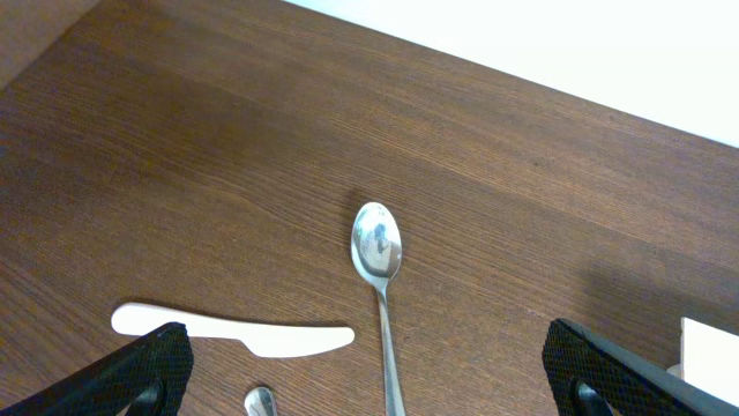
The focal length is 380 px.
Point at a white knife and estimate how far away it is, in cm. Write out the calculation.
Position in the image: (275, 341)
Endpoints: (111, 319), (342, 346)
Size in pixels = sqrt((342 - 111)**2 + (346 - 319)**2) = 233 px
Real size ~ 17.3 cm
Distance = focal length * real size / size in pixels = 380 * 17.3 / 233 = 28.2 cm
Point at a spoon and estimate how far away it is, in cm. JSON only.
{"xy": [375, 235], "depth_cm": 29.6}
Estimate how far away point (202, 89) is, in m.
0.379
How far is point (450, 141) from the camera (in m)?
0.366
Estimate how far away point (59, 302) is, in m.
0.281
